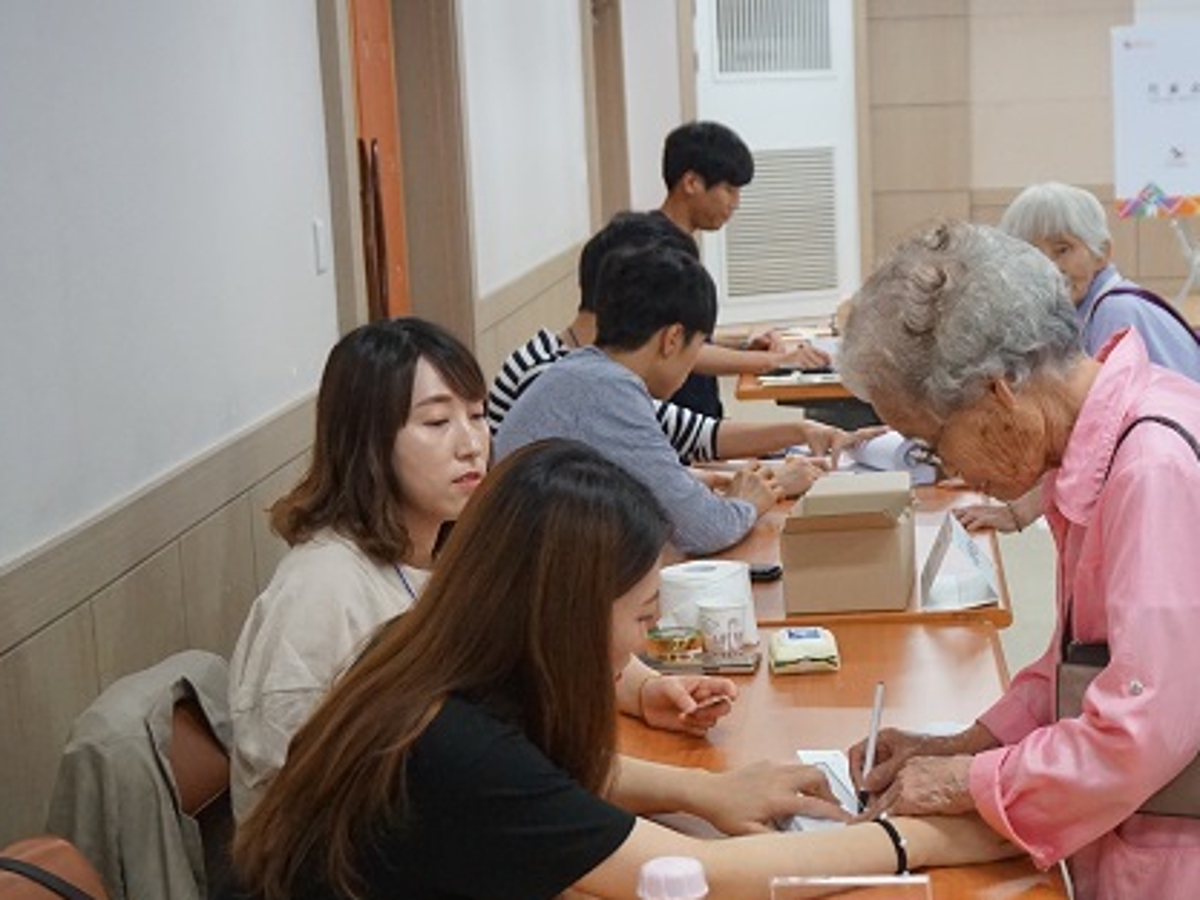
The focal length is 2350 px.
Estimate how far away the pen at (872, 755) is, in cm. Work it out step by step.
Edge pixels: (883, 682), (861, 809)
Real size parallel to the image plane ≈ 13.9 cm
Size in the image = √((883 − 861)² + (809 − 682)²) = 129 px
Distance = focal length × real size ÷ size in the image = 2350 × 13.9 ÷ 129 = 253.2 cm
